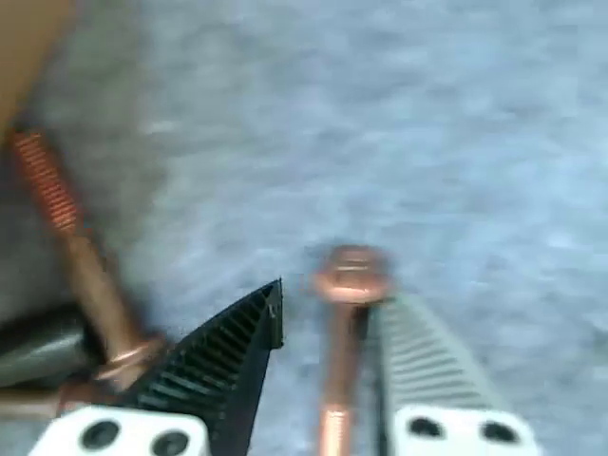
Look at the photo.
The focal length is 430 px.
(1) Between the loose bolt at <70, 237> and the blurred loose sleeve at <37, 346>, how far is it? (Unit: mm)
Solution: I get 29 mm.
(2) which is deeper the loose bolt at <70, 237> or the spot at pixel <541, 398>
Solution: The spot at pixel <541, 398> sits farther back.
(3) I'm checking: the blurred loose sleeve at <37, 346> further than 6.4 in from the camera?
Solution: no
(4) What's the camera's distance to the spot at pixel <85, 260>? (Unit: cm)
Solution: 10.5 cm.
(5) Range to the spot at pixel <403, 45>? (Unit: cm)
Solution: 9.2 cm.
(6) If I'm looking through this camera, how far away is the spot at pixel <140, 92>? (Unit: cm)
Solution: Close to 9.7 cm.
